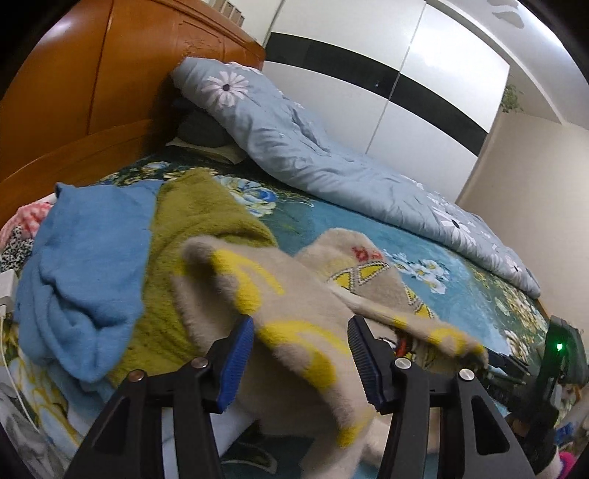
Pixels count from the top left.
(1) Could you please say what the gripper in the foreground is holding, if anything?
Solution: It doesn't appear to be holding anything.
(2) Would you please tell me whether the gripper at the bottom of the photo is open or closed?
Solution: The gripper is open, with its fingers apart.
(3) Am I right that the spot at 425,286 is closer to the camera than the spot at 370,101, or not? Answer yes or no.
Solution: Yes.
(4) How much distance separates the camera from the floral blue bedsheet seen at 423,251 (centimeters)? Answer in a sentence.
Solution: The floral blue bedsheet seen at 423,251 has a depth from the camera of 59.9 centimetres.
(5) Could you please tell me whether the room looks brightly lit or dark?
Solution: The room looks brightly lit.
(6) What is the distance between the camera and the spot at 215,209 (centimeters)? Answer in a sentence.
Solution: The camera is separated from the spot at 215,209 by 34.3 centimetres.
